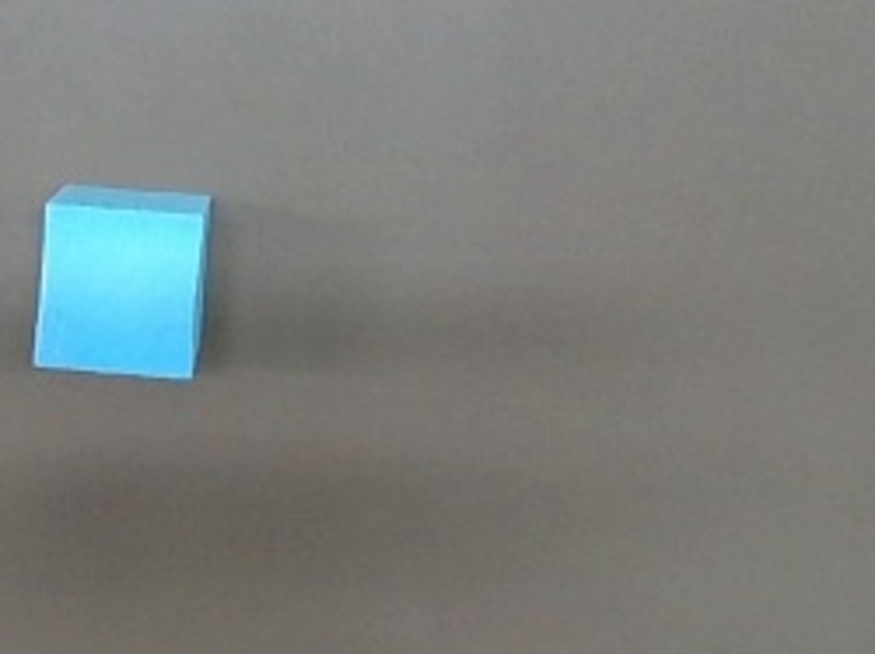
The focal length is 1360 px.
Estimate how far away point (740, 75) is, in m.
0.538
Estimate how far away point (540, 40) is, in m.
0.536
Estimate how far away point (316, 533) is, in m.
0.567
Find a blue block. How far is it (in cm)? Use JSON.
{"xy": [124, 250], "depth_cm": 48.8}
